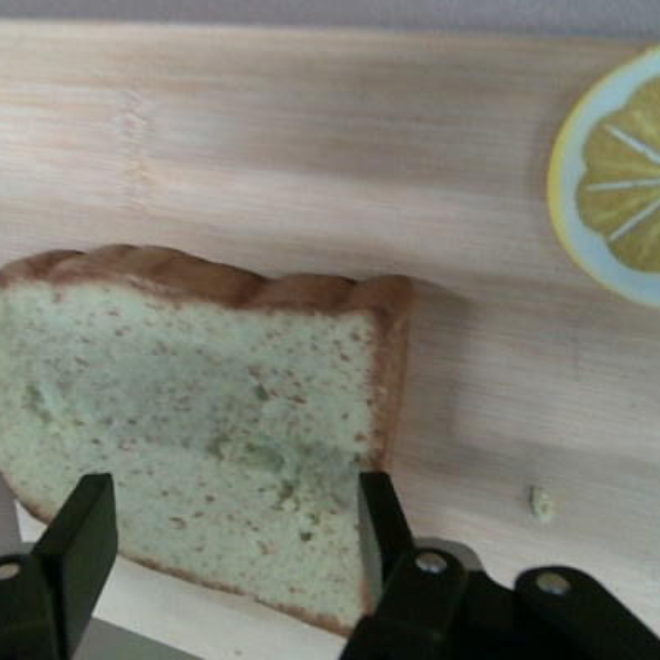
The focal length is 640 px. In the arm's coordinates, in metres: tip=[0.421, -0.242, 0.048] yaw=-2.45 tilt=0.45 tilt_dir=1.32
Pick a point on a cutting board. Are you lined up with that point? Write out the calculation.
Cutting board: at (272, 151)
Where the gripper would land: (266, 450)
Gap right in the picture ≈ -0.003 m
Gap up in the picture ≈ 0.082 m
Picture right, in the arm's axes = (cos(yaw), sin(yaw)) = (cos(-2.45), sin(-2.45)) = (-0.770, -0.638)
Picture up, in the arm's axes = (-sin(yaw), cos(yaw)) = (0.638, -0.770)
Move = gap right · picture right + gap up · picture up = -0.003 · (-0.770, -0.638) + 0.082 · (0.638, -0.770) = (0.055, -0.061) m
New position = tip + move = (0.421, -0.242) + (0.055, -0.061) = (0.476, -0.303) m
Distance to move = √(0.055² + (-0.061)²) = 0.082 m
Lined up (within 0.02 m)? 0.082 ≥ 0.02, so no
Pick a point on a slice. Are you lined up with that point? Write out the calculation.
Slice: at (232, 394)
Where the gripper would land: (266, 450)
Gap right in the picture ≈ -0.009 m
Gap up in the picture ≈ 0.017 m
Picture right, in the arm's axes = (cos(yaw), sin(yaw)) = (cos(-2.45), sin(-2.45)) = (-0.770, -0.638)
Picture up, in the arm's axes = (-sin(yaw), cos(yaw)) = (0.638, -0.770)
Move = gap right · picture right + gap up · picture up = -0.009 · (-0.770, -0.638) + 0.017 · (0.638, -0.770) = (0.018, -0.007) m
New position = tip + move = (0.421, -0.242) + (0.018, -0.007) = (0.439, -0.249) m
Distance to move = √(0.018² + (-0.007)²) = 0.019 m
Lined up (within 0.02 m)? 0.019 < 0.02, so yes
